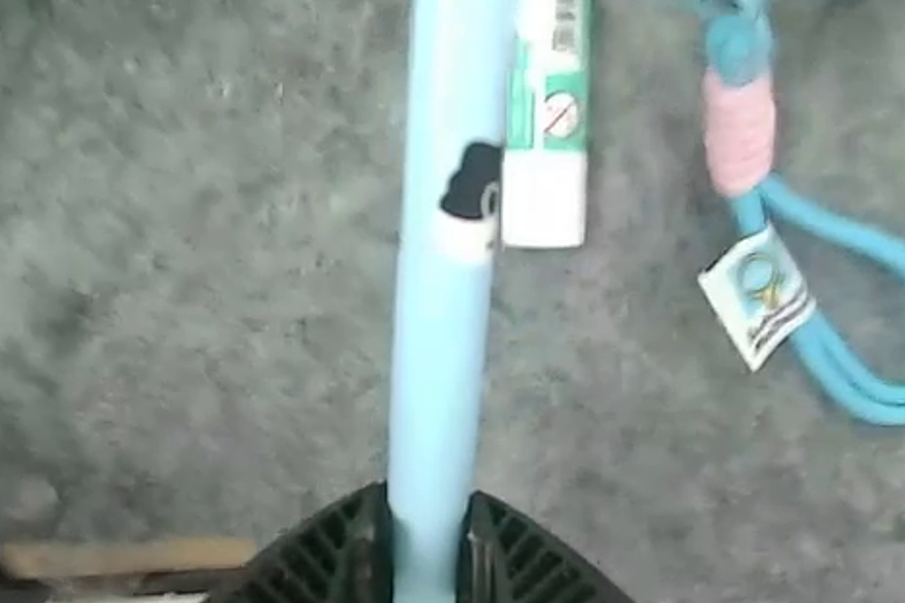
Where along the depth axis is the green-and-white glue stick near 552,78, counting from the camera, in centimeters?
I'd estimate 20.0 centimeters.
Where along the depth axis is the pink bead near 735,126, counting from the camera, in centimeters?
I'd estimate 20.5 centimeters.
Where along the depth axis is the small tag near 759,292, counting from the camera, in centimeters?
I'd estimate 22.7 centimeters.
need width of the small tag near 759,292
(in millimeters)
Something like 24 millimeters.
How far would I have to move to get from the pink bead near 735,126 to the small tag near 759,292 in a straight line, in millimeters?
Around 45 millimeters.
